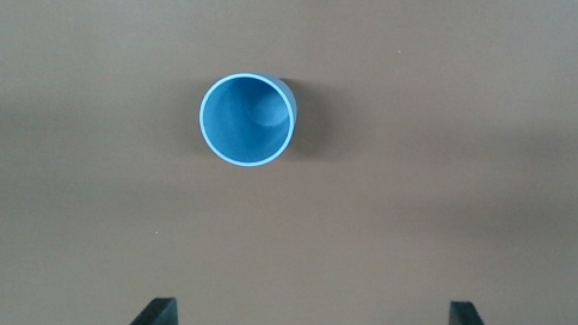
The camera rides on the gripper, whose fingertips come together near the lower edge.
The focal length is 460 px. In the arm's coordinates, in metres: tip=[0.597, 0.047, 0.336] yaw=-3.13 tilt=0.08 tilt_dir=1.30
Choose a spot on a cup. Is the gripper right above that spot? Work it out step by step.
Cup: at (247, 112)
Spot straight below the gripper: (341, 140)
Gap right in the image ≈ -0.098 m
Gap up in the image ≈ 0.031 m
Image right, in the arm's axes = (cos(yaw), sin(yaw)) = (cos(-3.13), sin(-3.13)) = (-1.000, -0.012)
Image up, in the arm's axes = (-sin(yaw), cos(yaw)) = (0.012, -1.000)
Move = gap right × image right + gap up × image up = -0.098 × (-1.000, -0.012) + 0.031 × (0.012, -1.000) = (0.098, -0.030) m
New position = tip + move = (0.597, 0.047) + (0.098, -0.030) = (0.695, 0.017) m
Distance to move = √(0.098² + (-0.030)²) = 0.102 m
Lined up (within 0.02 m)? 0.102 ≥ 0.02, so no
